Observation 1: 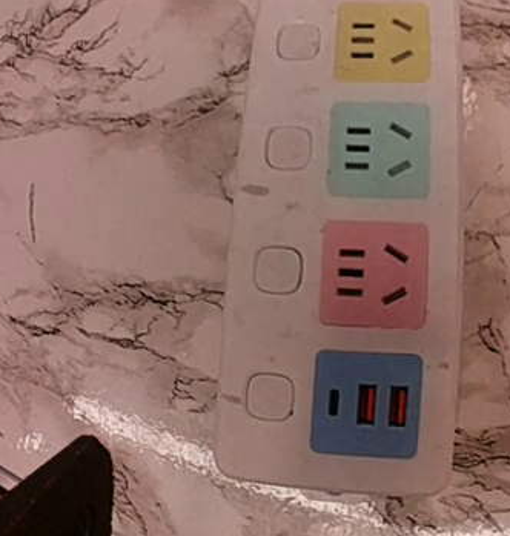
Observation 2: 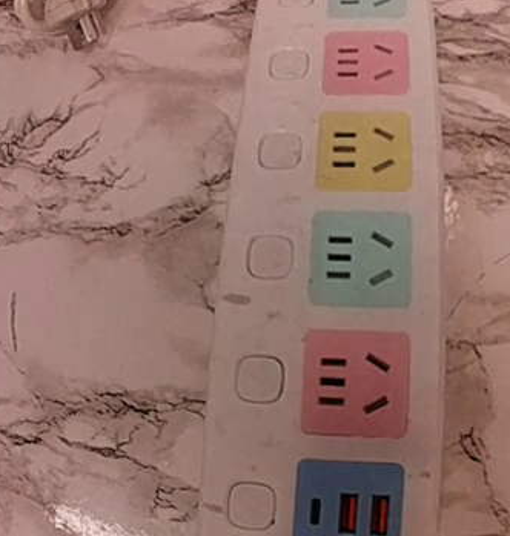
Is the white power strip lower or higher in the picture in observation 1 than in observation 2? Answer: Higher.
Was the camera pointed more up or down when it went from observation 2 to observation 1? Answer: Down.
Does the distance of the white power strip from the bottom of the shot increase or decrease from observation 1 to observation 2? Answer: Decrease.
